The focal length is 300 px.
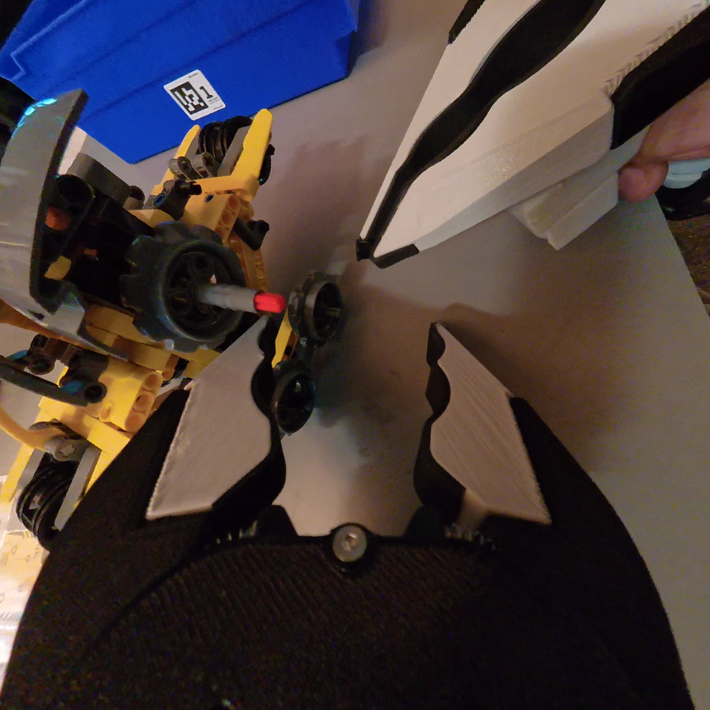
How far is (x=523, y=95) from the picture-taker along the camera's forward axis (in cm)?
7.2

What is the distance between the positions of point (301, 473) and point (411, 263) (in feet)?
0.426

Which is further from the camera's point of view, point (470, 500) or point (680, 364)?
point (680, 364)

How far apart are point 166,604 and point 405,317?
0.143 metres

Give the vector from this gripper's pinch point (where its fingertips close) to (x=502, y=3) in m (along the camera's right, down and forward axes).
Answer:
(0.042, -0.086, -0.068)

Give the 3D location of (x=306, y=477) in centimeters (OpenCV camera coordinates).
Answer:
(-2.5, 6.4, 15.4)

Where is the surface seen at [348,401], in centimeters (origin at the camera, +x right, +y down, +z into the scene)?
(-0.4, 2.5, 15.9)

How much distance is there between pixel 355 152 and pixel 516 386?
193 millimetres

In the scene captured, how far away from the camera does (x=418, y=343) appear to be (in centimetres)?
15.5

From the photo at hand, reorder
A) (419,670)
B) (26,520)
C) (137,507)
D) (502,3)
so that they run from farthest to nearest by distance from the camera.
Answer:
1. (26,520)
2. (502,3)
3. (137,507)
4. (419,670)

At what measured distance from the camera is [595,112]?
63mm

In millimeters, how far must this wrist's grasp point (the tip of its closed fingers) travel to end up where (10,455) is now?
317

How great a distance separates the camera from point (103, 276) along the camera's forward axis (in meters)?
0.088

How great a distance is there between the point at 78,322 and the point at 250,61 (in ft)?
0.910

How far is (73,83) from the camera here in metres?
0.252

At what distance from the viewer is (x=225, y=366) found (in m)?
0.100

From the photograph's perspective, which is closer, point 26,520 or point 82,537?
point 82,537

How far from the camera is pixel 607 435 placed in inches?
4.59

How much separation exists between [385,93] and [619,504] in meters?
0.284

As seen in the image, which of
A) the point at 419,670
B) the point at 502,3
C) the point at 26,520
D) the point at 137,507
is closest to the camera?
the point at 419,670

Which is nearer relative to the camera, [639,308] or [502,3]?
[502,3]

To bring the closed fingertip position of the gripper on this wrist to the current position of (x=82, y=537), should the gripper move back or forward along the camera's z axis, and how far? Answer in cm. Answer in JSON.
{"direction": "back", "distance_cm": 9.7}

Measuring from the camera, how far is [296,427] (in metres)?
0.145

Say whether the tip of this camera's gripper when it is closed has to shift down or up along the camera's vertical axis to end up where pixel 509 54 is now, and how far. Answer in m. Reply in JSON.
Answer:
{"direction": "up", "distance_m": 0.072}

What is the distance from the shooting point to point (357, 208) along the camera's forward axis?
0.651ft

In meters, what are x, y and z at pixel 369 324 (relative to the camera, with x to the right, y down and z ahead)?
(0.008, -0.017, 0.169)

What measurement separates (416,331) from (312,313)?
5.6cm
